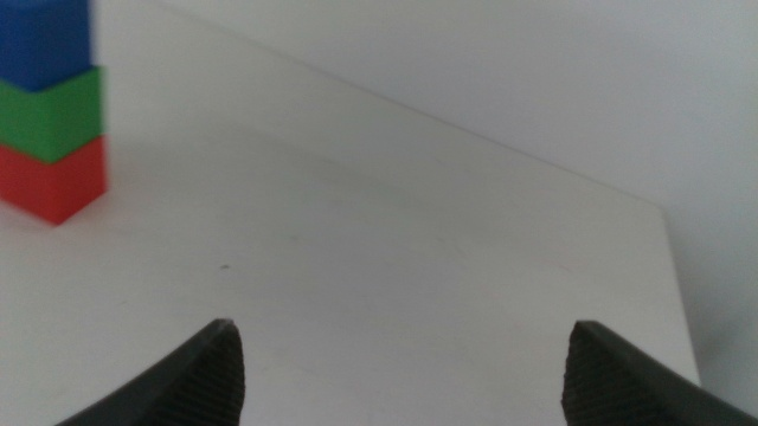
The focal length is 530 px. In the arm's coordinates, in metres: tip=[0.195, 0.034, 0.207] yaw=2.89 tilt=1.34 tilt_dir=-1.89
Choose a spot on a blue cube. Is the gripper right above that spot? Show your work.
Blue cube: pixel (45, 51)
Where the gripper would land: below the picture
Offset right in the picture: about -0.188 m
Offset up in the picture: about 0.220 m
Picture right, in the arm's axes = (cos(yaw), sin(yaw)) = (cos(2.89), sin(2.89)) = (-0.969, 0.249)
Picture up, in the arm's axes = (-sin(yaw), cos(yaw)) = (-0.249, -0.969)
Move = offset right * picture right + offset up * picture up = -0.188 * (-0.969, 0.249) + 0.220 * (-0.249, -0.969) = (0.127, -0.260) m
New position = tip + move = (0.195, 0.034) + (0.127, -0.260) = (0.322, -0.226) m
Length of the move = sqrt(0.127^2 + (-0.260)^2) = 0.289 m
Lined up (within 0.02 m)? 0.289 >= 0.02, so no
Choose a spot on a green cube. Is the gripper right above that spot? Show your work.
Green cube: pixel (51, 118)
Where the gripper would land: below the picture
Offset right in the picture: about -0.186 m
Offset up in the picture: about 0.218 m
Picture right, in the arm's axes = (cos(yaw), sin(yaw)) = (cos(2.89), sin(2.89)) = (-0.969, 0.249)
Picture up, in the arm's axes = (-sin(yaw), cos(yaw)) = (-0.249, -0.969)
Move = offset right * picture right + offset up * picture up = -0.186 * (-0.969, 0.249) + 0.218 * (-0.249, -0.969) = (0.126, -0.258) m
New position = tip + move = (0.195, 0.034) + (0.126, -0.258) = (0.321, -0.224) m
Length of the move = sqrt(0.126^2 + (-0.258)^2) = 0.287 m
Lined up (within 0.02 m)? 0.287 >= 0.02, so no
